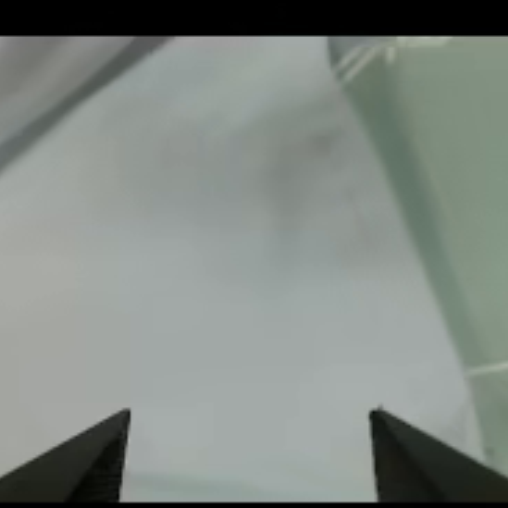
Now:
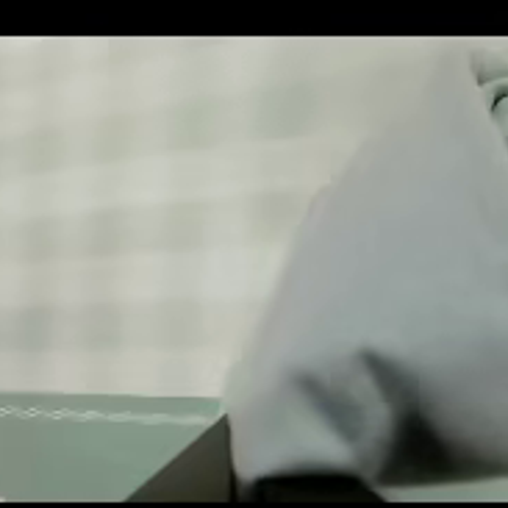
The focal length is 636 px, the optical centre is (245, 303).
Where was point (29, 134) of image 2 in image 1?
out of view
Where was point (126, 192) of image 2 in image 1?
out of view
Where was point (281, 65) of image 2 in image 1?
out of view
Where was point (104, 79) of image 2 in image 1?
out of view
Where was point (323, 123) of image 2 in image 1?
out of view
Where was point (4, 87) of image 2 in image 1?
out of view
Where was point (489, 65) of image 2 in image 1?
out of view
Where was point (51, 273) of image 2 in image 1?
out of view
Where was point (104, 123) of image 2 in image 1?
out of view
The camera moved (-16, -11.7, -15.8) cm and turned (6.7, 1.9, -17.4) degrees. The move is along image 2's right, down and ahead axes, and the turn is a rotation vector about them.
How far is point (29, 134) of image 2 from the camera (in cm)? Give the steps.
Same point in image 1: out of view, so can't triangulate
Depth by eye ≈ 59.0 cm
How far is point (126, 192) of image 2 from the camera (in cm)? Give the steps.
Same point in image 1: out of view, so can't triangulate
Depth by eye ≈ 54.4 cm
